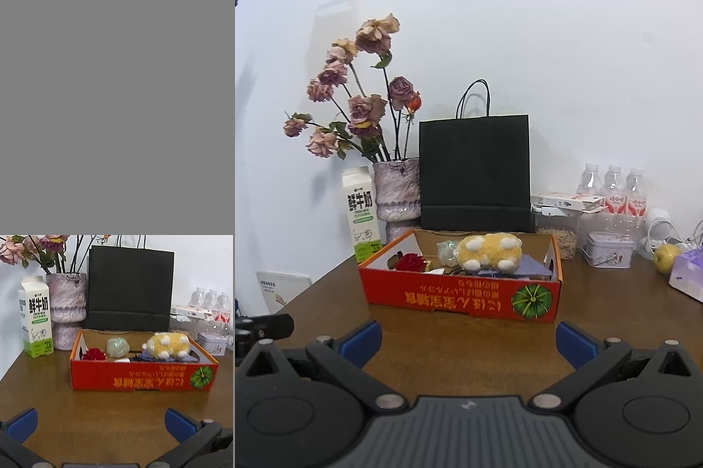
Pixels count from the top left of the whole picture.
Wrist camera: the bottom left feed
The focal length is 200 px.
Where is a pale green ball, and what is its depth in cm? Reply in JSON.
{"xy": [117, 347], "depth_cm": 54.9}
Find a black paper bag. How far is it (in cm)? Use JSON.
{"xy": [130, 289], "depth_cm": 56.0}
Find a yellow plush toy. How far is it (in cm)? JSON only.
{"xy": [167, 345], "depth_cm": 40.8}
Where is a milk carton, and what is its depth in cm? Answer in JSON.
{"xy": [35, 317], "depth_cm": 52.9}
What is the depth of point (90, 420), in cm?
33.6
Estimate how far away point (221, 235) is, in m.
0.570
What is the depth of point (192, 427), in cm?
9.8
